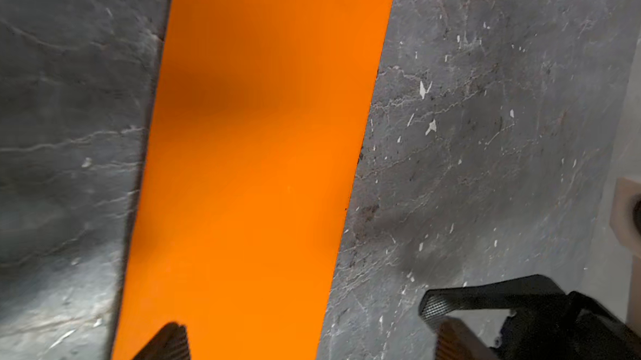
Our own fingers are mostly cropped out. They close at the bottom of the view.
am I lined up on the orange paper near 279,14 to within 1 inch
No
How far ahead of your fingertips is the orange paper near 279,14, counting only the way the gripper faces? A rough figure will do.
8 centimetres or so.
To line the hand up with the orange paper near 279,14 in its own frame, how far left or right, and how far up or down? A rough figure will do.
The gripper should go 1 centimetre left and 7 centimetres up.
